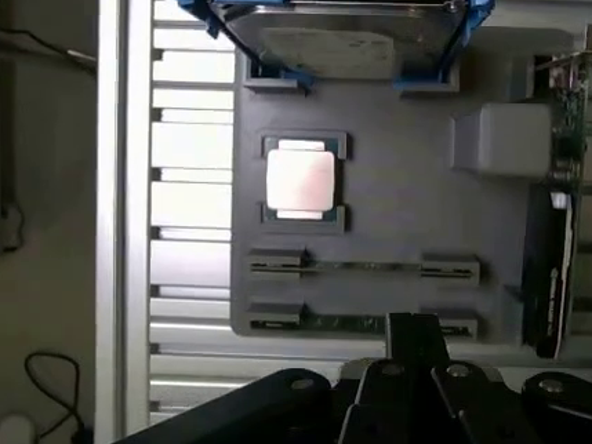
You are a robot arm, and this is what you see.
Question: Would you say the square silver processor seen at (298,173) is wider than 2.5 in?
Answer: No

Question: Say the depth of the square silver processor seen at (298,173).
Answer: 33.9 cm

